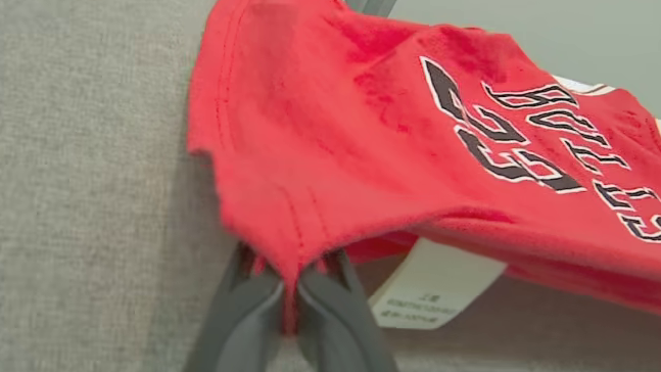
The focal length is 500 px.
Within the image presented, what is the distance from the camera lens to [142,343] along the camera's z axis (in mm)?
126

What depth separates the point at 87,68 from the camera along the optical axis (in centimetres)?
19.3

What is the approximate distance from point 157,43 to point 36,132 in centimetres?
8.8

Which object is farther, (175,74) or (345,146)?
(175,74)

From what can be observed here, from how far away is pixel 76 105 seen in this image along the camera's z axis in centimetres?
17.5

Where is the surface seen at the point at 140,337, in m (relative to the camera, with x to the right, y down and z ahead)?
(-0.051, 0.041, 0.127)

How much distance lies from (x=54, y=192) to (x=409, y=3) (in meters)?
0.635

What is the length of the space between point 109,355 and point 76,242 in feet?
0.118

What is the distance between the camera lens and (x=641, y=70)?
0.868 m

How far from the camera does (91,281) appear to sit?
0.431 feet

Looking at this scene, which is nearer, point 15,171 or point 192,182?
point 15,171

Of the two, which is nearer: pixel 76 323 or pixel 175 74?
pixel 76 323

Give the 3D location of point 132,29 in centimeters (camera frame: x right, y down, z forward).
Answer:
(-9.5, -7.6, 22.9)

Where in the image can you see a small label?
(434,296)

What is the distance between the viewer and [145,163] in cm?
17.0

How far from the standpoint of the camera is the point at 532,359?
0.605 ft

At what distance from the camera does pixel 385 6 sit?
68.7cm

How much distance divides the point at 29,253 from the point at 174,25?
157 millimetres
